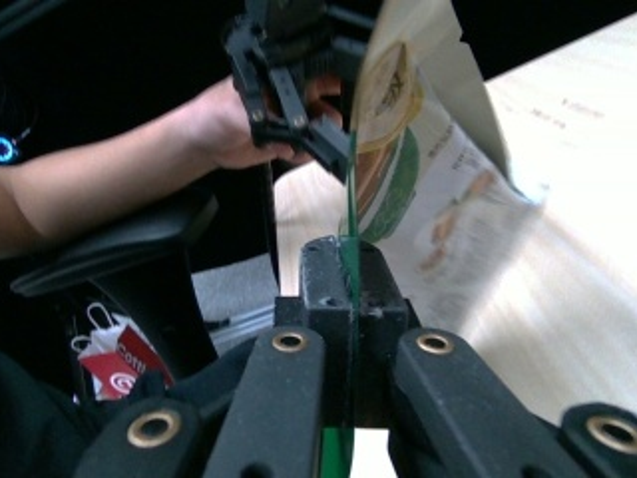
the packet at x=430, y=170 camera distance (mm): 146
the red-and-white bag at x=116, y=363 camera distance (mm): 1061
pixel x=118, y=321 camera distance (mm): 1176
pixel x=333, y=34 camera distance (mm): 263
